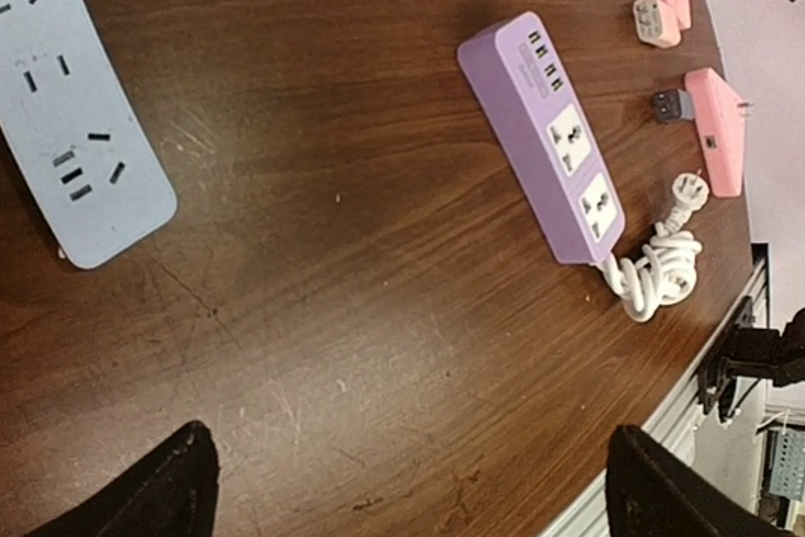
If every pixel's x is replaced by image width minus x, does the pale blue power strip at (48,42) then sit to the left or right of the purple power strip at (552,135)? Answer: right
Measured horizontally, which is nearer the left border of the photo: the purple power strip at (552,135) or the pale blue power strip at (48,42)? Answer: the pale blue power strip
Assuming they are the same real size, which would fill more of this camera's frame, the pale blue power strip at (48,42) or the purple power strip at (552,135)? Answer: the pale blue power strip
